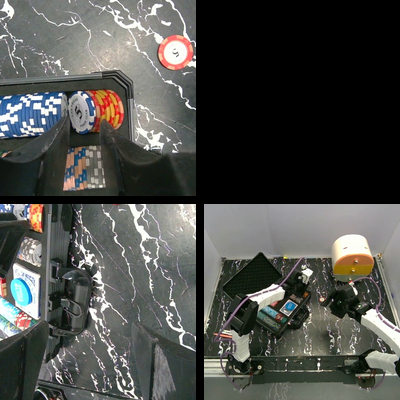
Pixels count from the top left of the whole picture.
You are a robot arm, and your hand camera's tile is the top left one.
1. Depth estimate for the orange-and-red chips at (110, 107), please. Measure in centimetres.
15.2
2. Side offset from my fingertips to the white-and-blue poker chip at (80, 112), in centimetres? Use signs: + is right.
-0.3
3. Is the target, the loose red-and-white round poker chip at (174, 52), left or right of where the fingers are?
right
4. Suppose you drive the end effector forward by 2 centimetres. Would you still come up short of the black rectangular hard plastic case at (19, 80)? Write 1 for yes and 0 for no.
1
